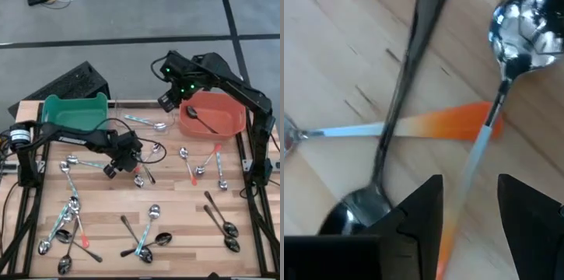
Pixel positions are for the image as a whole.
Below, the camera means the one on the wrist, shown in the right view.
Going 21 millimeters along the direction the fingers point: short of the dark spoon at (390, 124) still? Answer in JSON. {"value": true}
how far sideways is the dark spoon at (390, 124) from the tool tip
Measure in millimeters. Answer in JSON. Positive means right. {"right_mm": -40}
